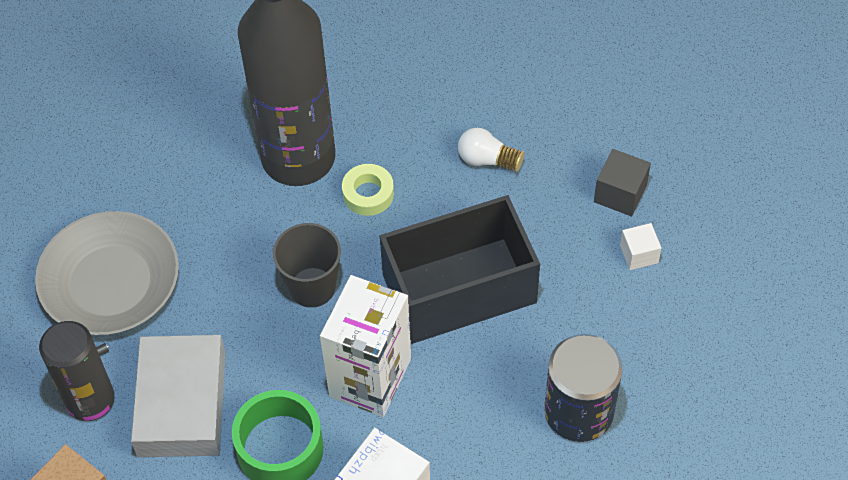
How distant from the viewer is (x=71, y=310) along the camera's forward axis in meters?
1.784

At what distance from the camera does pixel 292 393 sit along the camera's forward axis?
1.684 meters

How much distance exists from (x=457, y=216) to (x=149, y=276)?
13.95 inches

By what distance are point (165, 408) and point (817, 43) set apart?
900 mm

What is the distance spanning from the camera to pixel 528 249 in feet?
5.661

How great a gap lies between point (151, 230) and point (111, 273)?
65 millimetres

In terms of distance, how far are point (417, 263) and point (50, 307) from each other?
0.406 m

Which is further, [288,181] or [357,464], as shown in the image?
[288,181]

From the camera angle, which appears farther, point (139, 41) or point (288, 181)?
point (139, 41)

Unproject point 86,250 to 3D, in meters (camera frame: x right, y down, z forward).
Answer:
(-0.381, 0.012, 1.828)

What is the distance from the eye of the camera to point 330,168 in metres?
1.885

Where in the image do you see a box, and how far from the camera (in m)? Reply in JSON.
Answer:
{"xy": [366, 345], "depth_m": 1.606}

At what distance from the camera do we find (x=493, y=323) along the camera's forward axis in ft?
5.829

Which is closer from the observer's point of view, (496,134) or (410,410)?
(410,410)

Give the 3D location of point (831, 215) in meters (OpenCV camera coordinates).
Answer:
(0.463, -0.028, 1.841)

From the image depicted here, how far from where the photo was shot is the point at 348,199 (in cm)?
184.2

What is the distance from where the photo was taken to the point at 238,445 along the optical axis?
5.427ft

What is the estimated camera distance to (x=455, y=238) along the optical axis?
5.872 feet
